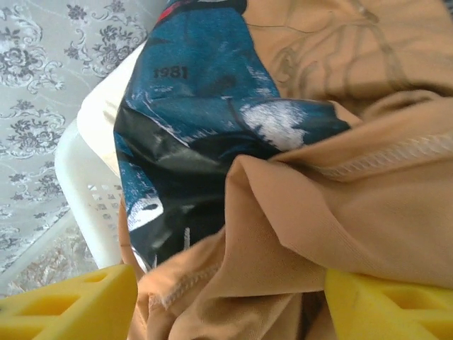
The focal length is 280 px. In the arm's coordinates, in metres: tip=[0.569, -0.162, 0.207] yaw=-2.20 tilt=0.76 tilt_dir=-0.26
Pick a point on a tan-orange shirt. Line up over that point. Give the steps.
Tan-orange shirt: pixel (340, 205)
Spot straight below the gripper: (230, 275)
Error right in the picture ≈ 0.036 m
Error up in the picture ≈ 0.021 m
Picture right, in the arm's axes = (cos(yaw), sin(yaw)) = (cos(-2.20), sin(-2.20)) = (-0.589, -0.808)
Picture up, in the arm's axes = (-sin(yaw), cos(yaw)) = (0.808, -0.589)
Move = error right × picture right + error up × picture up = 0.036 × (-0.589, -0.808) + 0.021 × (0.808, -0.589) = (-0.004, -0.041) m
Goal = tip + move = (0.569, -0.162) + (-0.004, -0.041) = (0.565, -0.203) m
Length of the move = √((-0.004)² + (-0.041)²) = 0.041 m
Already lined up (within 0.02 m)? 0.041 ≥ 0.02, so no
